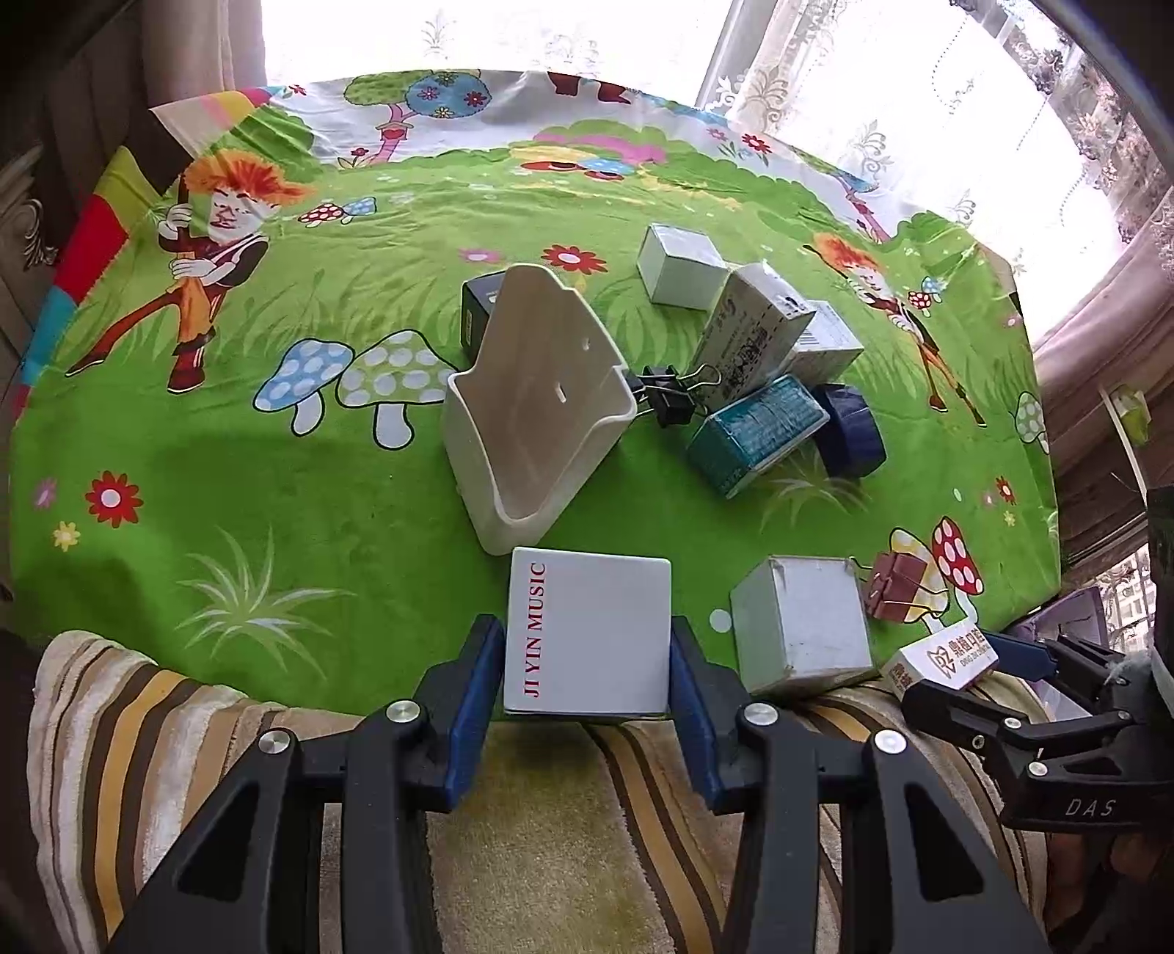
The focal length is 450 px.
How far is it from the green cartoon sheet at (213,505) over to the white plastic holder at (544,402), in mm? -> 147 millimeters
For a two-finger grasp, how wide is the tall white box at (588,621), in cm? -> 3.8 centimeters
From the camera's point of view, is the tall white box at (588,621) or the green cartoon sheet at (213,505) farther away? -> the green cartoon sheet
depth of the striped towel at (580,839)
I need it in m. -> 0.088 meters
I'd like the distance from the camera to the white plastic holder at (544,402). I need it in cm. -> 13.9 centimeters
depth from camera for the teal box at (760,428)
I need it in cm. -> 17.8 centimeters
